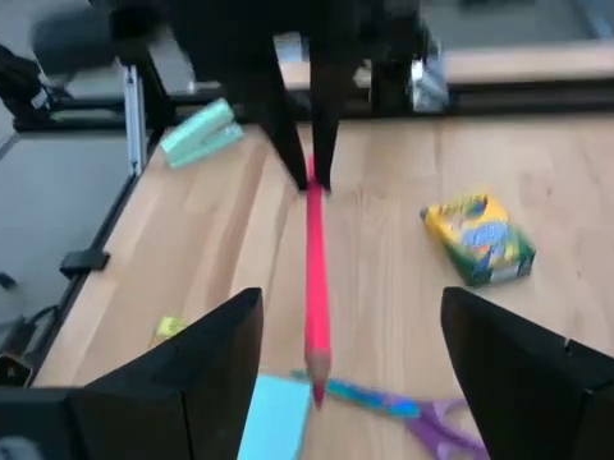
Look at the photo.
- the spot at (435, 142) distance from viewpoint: 566 mm
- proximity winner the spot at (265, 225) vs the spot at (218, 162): the spot at (265, 225)
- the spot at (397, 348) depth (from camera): 391 mm
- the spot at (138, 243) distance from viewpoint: 524 mm
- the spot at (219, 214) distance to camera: 538 mm
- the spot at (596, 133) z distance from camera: 535 mm
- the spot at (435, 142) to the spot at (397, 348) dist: 305 mm
